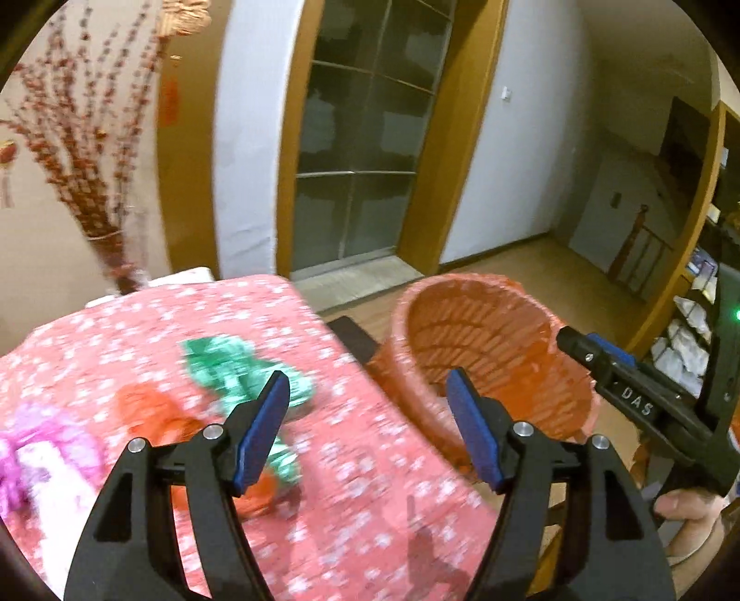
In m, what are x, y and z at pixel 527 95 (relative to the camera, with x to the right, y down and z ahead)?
(1.039, -1.351, 1.297)

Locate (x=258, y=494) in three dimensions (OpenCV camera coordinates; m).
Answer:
(-0.060, 0.104, 0.120)

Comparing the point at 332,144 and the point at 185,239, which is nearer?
the point at 185,239

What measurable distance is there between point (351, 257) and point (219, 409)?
4.990 ft

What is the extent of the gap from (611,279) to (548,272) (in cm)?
173.5

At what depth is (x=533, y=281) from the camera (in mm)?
2068

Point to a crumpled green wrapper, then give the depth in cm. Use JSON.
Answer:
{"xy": [241, 375], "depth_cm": 19.4}

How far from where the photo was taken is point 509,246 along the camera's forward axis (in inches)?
96.69

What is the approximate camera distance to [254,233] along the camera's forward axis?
85.4cm

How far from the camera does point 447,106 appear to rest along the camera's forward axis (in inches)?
48.73

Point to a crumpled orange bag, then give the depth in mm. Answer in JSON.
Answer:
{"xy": [157, 412], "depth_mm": 144}

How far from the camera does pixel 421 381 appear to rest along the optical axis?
243 millimetres

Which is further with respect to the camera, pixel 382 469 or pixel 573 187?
pixel 573 187

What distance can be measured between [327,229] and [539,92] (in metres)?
1.817

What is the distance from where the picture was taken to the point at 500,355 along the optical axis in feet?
1.449

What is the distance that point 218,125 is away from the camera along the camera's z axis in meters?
0.570

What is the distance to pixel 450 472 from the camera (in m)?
0.189

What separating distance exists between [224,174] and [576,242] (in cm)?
460.4

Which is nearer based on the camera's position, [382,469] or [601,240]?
[382,469]

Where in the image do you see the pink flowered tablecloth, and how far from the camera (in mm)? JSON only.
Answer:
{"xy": [352, 499], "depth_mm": 161}
